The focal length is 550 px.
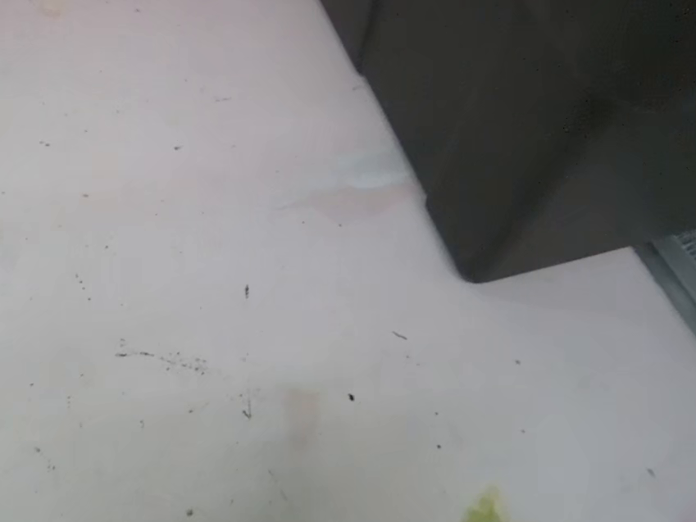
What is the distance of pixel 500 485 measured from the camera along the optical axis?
18.8 cm

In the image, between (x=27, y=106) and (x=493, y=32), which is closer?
(x=493, y=32)

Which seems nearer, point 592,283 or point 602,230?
point 602,230

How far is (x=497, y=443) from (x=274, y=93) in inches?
6.84

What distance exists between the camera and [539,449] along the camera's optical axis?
0.650 ft

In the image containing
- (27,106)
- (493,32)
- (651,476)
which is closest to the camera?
(493,32)

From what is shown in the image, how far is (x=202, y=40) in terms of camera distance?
0.276 meters

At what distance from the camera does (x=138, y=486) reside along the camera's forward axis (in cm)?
16.1

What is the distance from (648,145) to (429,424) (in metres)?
0.102

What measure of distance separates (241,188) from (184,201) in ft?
0.080

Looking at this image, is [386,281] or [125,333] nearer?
[125,333]

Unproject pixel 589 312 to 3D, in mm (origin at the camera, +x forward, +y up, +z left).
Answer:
(234, -20, -93)

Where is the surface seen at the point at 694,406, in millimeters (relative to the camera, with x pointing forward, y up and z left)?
(221, -51, -125)

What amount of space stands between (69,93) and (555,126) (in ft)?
0.663

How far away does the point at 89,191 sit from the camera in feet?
0.704

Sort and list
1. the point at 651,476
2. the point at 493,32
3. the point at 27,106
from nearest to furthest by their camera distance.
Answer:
the point at 493,32
the point at 651,476
the point at 27,106

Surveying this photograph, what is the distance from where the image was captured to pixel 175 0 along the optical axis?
0.948 ft

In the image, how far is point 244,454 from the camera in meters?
0.174

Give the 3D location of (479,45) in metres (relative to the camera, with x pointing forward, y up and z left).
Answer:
(0.188, 0.064, -0.040)

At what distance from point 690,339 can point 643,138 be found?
0.351 ft

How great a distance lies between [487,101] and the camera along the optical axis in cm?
19.0

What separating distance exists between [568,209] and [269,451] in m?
0.122

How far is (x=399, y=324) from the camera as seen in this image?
21.3 centimetres
